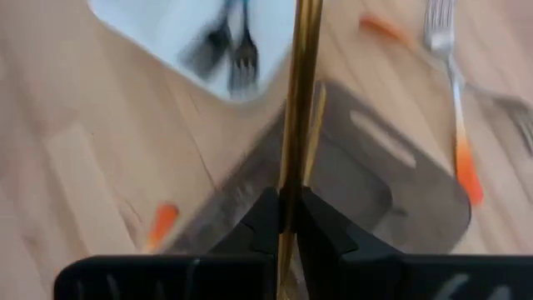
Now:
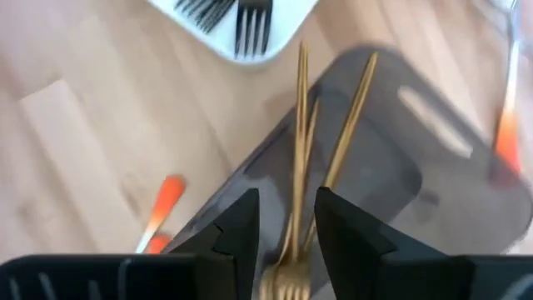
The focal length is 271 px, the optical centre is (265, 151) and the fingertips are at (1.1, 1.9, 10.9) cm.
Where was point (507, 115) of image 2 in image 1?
[460, 139]
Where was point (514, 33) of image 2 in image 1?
[454, 74]
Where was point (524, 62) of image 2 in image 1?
[469, 97]
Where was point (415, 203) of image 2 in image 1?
[389, 216]
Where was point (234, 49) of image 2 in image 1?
[228, 91]
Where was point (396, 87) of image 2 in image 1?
[348, 112]
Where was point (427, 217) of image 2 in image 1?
[400, 228]
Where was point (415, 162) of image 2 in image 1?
[384, 181]
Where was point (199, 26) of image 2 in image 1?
[196, 73]
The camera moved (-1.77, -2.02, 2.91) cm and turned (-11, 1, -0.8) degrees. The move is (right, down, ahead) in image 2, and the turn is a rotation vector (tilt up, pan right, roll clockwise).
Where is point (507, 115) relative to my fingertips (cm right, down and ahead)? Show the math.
Same point in image 1: (460, 139)
Lens distortion: small
With the camera's turn undone = (460, 139) rotated by (11, -1, 0.8) degrees = (458, 89)
Shift in x = 458 - 507 = -49 px
Pixels from centre = 458 - 265 = 193 px
Depth = (focal length · move right - pixels from centre · move ahead) / shift = (271 · (-1.77) - 193 · 2.91) / (-49) = (-479.67 - 561.63) / (-49) = -1041.3 / (-49) = 21.3 cm
Right of the camera ≈ 19.3 cm
Down from the camera ≈ -2.9 cm
From the fingertips = (right, down, depth) - fingertips = (19.3, -2.9, 21.3) - (1.1, 1.9, 10.9) = (18.2, -4.8, 10.4) cm
Between the fingers? no
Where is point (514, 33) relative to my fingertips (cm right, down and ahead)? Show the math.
Same point in image 1: (454, 74)
Lens distortion: small
With the camera's turn undone = (454, 74) rotated by (11, -1, 0.8) degrees = (463, 18)
Shift in x = 463 - 514 = -51 px
Pixels from centre = 463 - 265 = 198 px
Depth = (focal length · move right - pixels from centre · move ahead) / shift = (271 · (-1.77) - 198 · 2.91) / (-51) = (-479.67 - 576.18) / (-51) = -1055.85 / (-51) = 20.7 cm
Right of the camera ≈ 19.2 cm
Down from the camera ≈ -9.2 cm
From the fingertips = (right, down, depth) - fingertips = (19.2, -9.2, 20.7) - (1.1, 1.9, 10.9) = (18.1, -11.1, 9.8) cm
Between the fingers? no
